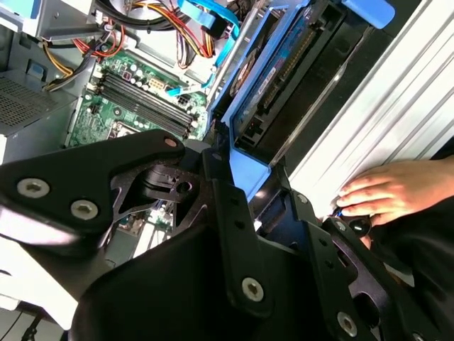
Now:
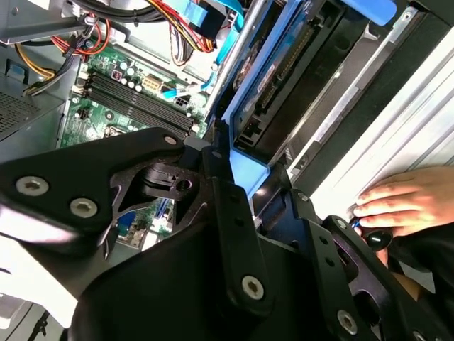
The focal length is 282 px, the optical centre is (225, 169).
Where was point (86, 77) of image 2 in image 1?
[100, 76]
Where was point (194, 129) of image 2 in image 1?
[193, 125]
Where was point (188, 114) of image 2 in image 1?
[188, 112]
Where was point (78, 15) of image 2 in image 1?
[99, 23]
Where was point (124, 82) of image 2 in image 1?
[133, 81]
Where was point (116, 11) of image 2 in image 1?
[133, 20]
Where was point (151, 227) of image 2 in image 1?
[149, 218]
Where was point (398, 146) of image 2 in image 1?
[373, 143]
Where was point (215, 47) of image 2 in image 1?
[213, 54]
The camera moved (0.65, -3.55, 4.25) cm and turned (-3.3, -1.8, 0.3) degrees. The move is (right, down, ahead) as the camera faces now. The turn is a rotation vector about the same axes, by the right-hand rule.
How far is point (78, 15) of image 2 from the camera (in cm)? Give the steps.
Match in image 1: (99, 23)
Lens distortion: small
With the camera's turn undone = (99, 23) rotated by (3.3, 1.8, -0.3) degrees = (105, 5)
Shift in x = 105 − 78 = 27 px
Pixels from centre = 105 − 225 = -120 px
Depth = (focal length × move right − pixels from centre × move ahead) / shift = (282 × 0.65 − (-120) × 4.25) / 27 = (183.3 − (-510)) / 27 = 693.3 / 27 = 25.7 cm
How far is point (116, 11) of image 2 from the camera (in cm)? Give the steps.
Match in image 1: (133, 20)
Lens distortion: small
With the camera's turn undone = (133, 20) rotated by (3.3, 1.8, -0.3) degrees = (139, 1)
Shift in x = 139 − 116 = 23 px
Pixels from centre = 139 − 225 = -86 px
Depth = (focal length × move right − pixels from centre × move ahead) / shift = (282 × 0.65 − (-86) × 4.25) / 23 = (183.3 − (-365.5)) / 23 = 548.8 / 23 = 23.9 cm
